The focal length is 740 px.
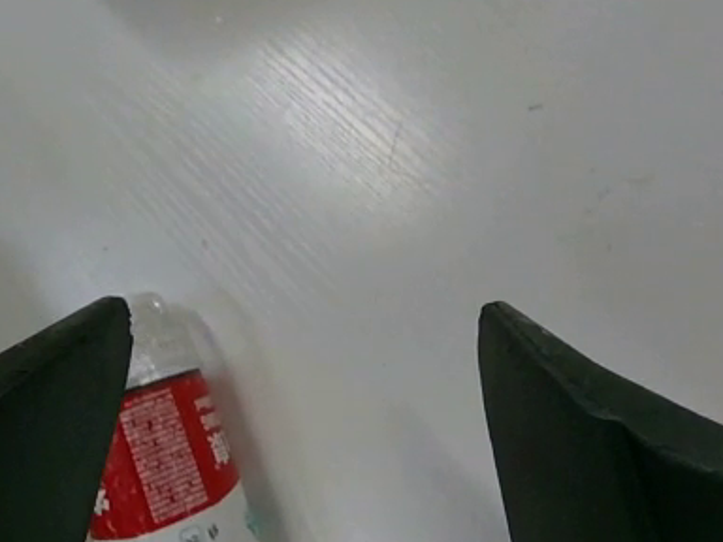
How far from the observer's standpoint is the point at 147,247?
351 millimetres

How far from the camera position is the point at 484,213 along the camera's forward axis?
1.054 feet

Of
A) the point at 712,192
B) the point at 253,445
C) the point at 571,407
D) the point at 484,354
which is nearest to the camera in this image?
the point at 571,407

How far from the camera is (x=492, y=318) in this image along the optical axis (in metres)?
0.140

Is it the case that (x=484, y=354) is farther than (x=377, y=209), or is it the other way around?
(x=377, y=209)

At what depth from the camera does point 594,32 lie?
0.315 metres

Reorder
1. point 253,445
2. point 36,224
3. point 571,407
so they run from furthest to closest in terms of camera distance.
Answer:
point 36,224
point 253,445
point 571,407

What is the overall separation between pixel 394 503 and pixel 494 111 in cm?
17.5

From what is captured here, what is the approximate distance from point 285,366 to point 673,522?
0.277m

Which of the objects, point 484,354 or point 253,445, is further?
point 253,445

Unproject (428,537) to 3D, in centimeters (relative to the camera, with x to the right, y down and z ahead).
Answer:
(2.8, 11.2, 32.1)

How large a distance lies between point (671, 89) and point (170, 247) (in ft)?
0.765

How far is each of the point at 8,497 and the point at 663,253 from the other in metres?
0.273

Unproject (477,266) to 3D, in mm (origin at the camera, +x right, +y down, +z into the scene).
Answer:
(49, -2, 321)

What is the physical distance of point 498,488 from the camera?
31.7cm

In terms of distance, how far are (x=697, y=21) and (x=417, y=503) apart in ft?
0.771

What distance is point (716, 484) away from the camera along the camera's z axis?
0.202ft

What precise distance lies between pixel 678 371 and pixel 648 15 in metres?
0.149

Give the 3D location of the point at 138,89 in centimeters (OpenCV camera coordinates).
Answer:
(-11.0, -9.0, 35.5)

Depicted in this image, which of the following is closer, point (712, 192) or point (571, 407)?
point (571, 407)

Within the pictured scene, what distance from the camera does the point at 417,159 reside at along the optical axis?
328 millimetres

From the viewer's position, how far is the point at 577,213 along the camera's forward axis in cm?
31.4

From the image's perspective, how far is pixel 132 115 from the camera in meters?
0.355
